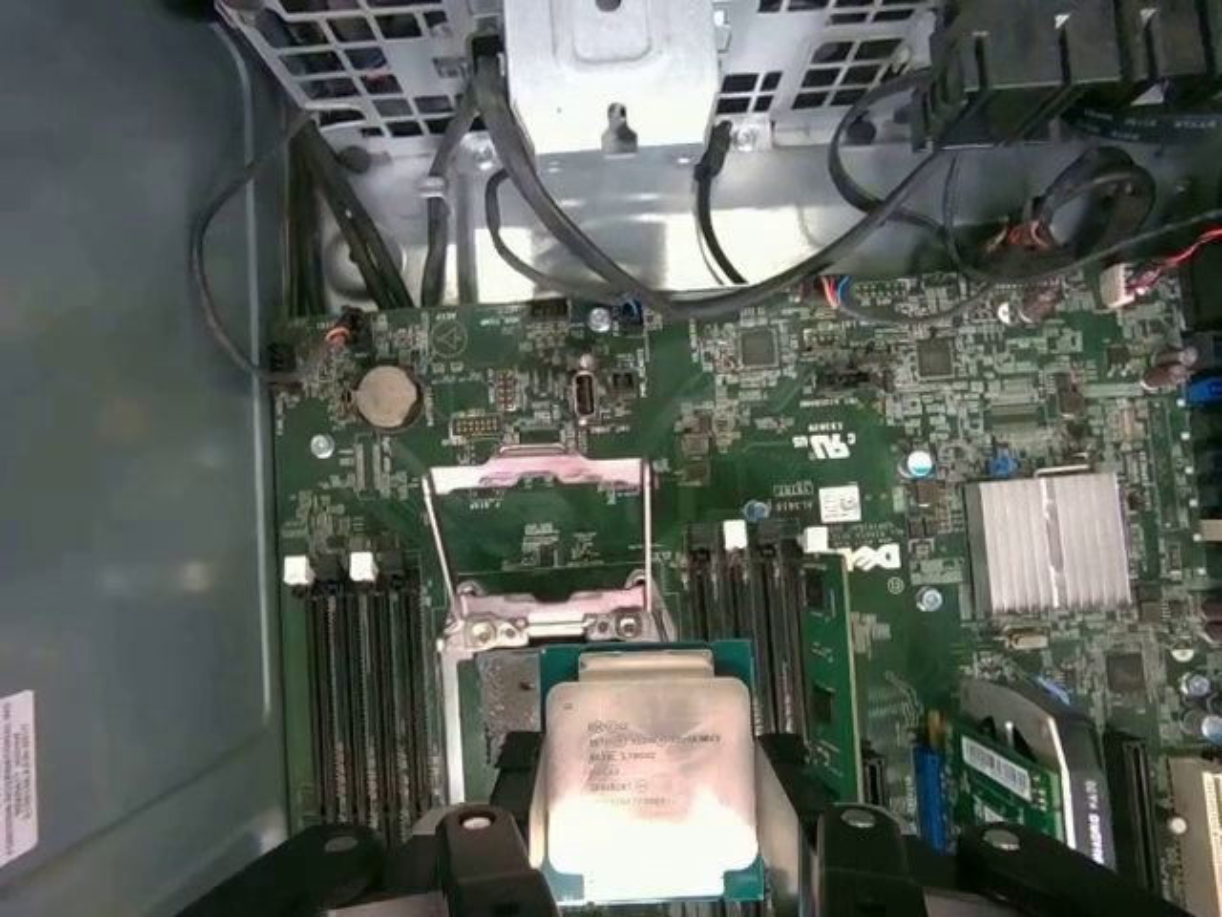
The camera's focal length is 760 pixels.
Not the length, the width: how wide is the silver heat sink?
1: 0.047 meters
2: 0.031 meters
=> 1
Find the depth of the silver heat sink.
1: 0.383 meters
2: 0.235 meters
3: 0.144 meters
=> 2
Estimate how far the silver heat sink at (1049,539) lies from the thin locking levers at (440,553) in the physical scene.
1: 0.099 meters
2: 0.190 meters
=> 2
Depth estimate for the thin locking levers, please.
1: 0.108 meters
2: 0.234 meters
=> 2
